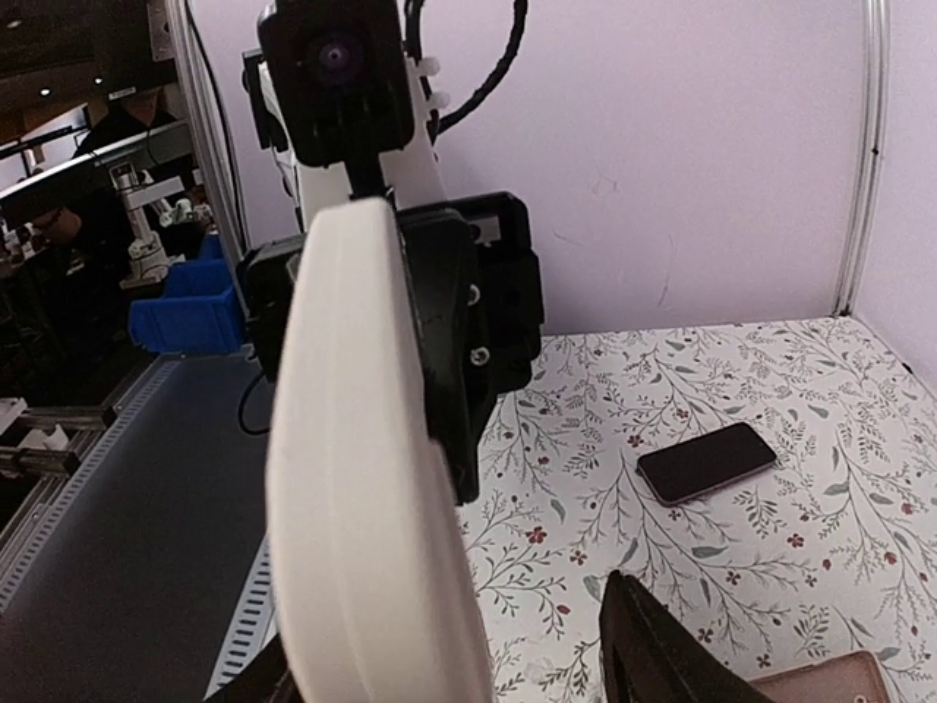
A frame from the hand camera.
Relative to the phone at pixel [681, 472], is the gripper on the right? Yes or no?
no
right or left: to end up in the horizontal centre of the frame, which way does the floral cloth at pixel [805, 564] move?
left
